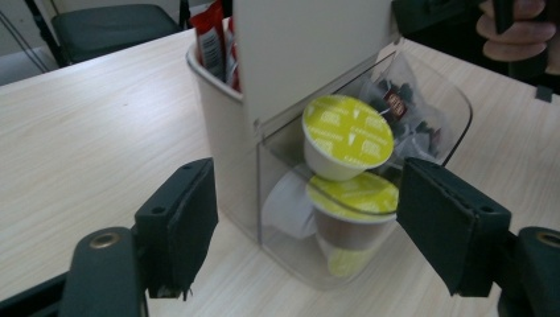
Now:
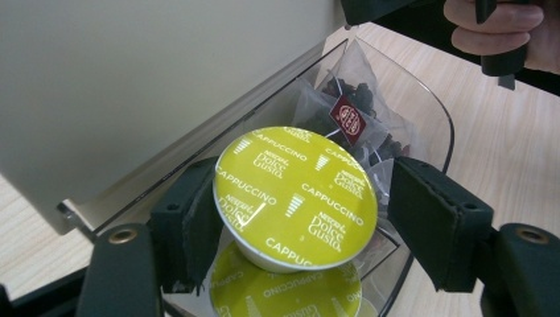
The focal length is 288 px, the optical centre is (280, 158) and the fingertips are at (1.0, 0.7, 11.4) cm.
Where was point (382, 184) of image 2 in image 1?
[418, 145]
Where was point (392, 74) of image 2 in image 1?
[435, 81]
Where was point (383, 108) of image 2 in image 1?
[420, 101]
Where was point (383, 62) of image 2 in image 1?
[428, 72]
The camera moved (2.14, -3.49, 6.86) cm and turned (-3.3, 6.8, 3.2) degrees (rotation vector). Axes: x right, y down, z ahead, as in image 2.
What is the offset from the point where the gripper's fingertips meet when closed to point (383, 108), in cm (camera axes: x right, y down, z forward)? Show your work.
Same point in image 1: (420, 101)
Lens distortion: small
With the camera's turn undone = (420, 101) rotated by (3.3, -6.8, -3.2) degrees = (378, 80)
Parallax in y = 80 - 108 = -28 px
Pixels from centre = 80 - 158 = -78 px
Depth = (focal length * move down - pixels from centre * move ahead) / parallax = (288 * (-3.49) - (-78) * 6.86) / (-28) = (-1005.12 - (-535.08)) / (-28) = -470.04 / (-28) = 16.8 cm
Right of the camera = (x - centre x) * depth / focal length = (383 - 280) * 16.8 / 288 = 6.0 cm
Down from the camera = (y - centre y) * depth / focal length = (108 - 158) * 16.8 / 288 = -2.9 cm
From the fingertips = (right, down, depth) - fingertips = (6.0, -2.9, 16.8) - (1.0, 0.7, 11.4) = (5.0, -3.6, 5.4) cm
Would closing now pinch that exact spot? no
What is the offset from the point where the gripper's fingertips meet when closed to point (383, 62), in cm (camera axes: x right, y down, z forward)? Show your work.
Same point in image 1: (428, 72)
Lens distortion: small, but the point shifts too little to triangulate reliably
Estimated depth: about 16.5 cm
Right of the camera = (x - centre x) * depth / focal length = (383 - 280) * 16.5 / 288 = 5.9 cm
Down from the camera = (y - centre y) * depth / focal length = (62 - 158) * 16.5 / 288 = -5.5 cm
From the fingertips = (right, down, depth) - fingertips = (5.9, -5.5, 16.5) - (1.0, 0.7, 11.4) = (4.9, -6.2, 5.1) cm
Would closing now pinch that exact spot? no
